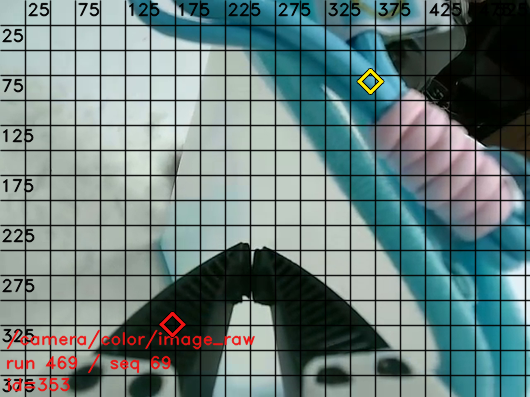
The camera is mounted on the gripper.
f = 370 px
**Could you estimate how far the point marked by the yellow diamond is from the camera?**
11 centimeters

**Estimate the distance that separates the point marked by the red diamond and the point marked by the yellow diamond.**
9 centimeters

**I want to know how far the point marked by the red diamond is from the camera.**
9 centimeters

